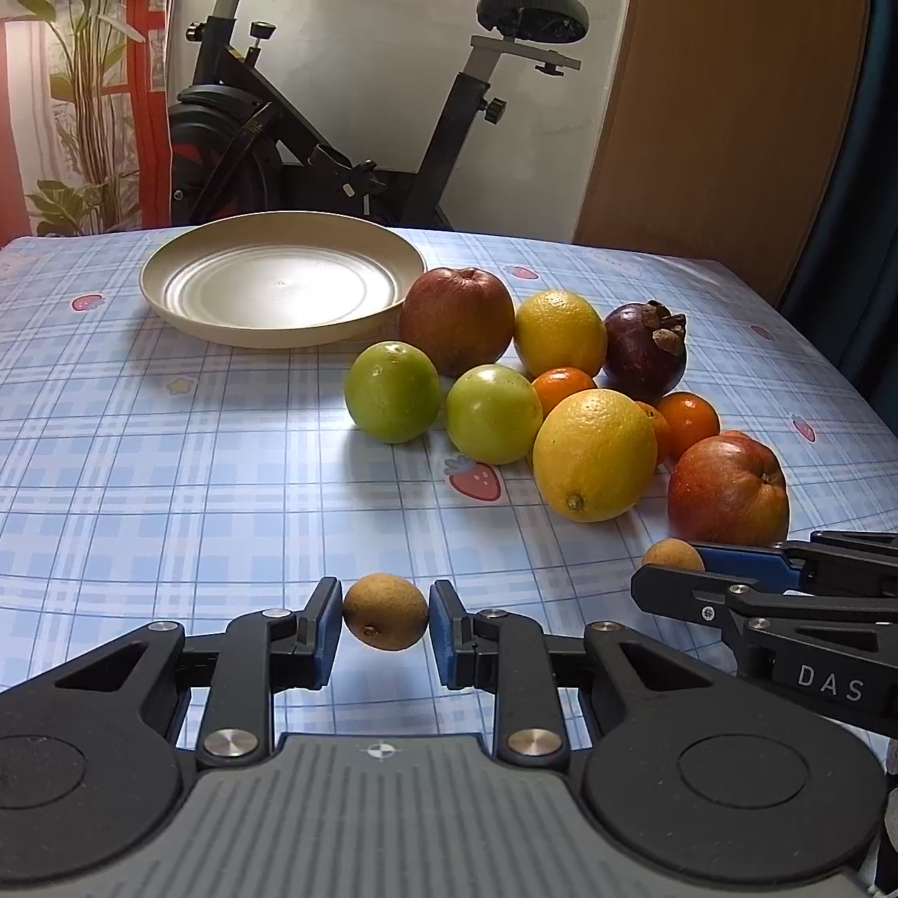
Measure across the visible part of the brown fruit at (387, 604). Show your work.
Physical size ≈ 2.2 cm
Opposite edges: (370, 645), (400, 577)
Size in the image = sqrt((400 - 370)^2 + (645 - 577)^2) = 74 px
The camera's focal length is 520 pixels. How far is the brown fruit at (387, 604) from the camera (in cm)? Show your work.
Distance from the camera = focal length * physical size / size in the image = 520 * 2.2 / 74 = 15.5 cm
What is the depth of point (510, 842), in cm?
4.1
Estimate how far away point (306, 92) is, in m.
1.091
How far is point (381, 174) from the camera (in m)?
0.949
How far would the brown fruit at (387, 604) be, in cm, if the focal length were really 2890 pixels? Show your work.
Distance from the camera = focal length * physical size / size in the image = 2890 * 2.2 / 74 = 85.9 cm
